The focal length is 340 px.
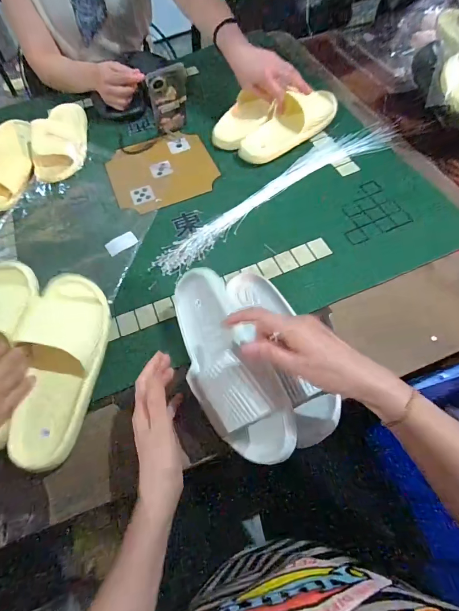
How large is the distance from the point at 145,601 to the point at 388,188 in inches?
27.44

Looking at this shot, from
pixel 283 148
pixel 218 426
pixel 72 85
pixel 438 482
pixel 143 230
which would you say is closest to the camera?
pixel 438 482

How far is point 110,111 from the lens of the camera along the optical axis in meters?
0.826

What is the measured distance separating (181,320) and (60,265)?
288mm

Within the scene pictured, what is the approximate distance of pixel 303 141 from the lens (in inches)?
28.50

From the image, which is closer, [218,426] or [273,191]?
[218,426]

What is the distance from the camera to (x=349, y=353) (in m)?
0.322

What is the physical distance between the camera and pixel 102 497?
17.44 inches

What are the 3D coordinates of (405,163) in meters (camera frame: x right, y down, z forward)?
(0.345, -0.279, 0.671)

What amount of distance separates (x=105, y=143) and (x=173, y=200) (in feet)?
0.915

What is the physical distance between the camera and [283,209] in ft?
2.069

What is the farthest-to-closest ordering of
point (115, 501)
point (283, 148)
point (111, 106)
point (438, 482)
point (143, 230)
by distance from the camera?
point (111, 106) → point (283, 148) → point (143, 230) → point (115, 501) → point (438, 482)

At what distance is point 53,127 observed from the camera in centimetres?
73.4

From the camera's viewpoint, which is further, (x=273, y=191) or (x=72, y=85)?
(x=72, y=85)

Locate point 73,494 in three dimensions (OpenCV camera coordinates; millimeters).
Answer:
(-201, 243, 438)

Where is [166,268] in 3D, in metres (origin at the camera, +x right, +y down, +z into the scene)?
(-0.109, -0.064, 0.586)

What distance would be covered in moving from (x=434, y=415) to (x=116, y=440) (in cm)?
39.0

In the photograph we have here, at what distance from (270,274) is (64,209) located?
44.8 centimetres

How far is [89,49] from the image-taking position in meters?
0.946

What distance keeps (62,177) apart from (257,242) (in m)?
0.448

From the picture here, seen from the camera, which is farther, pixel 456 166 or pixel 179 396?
pixel 456 166

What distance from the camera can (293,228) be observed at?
612mm

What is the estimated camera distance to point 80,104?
2.901 feet
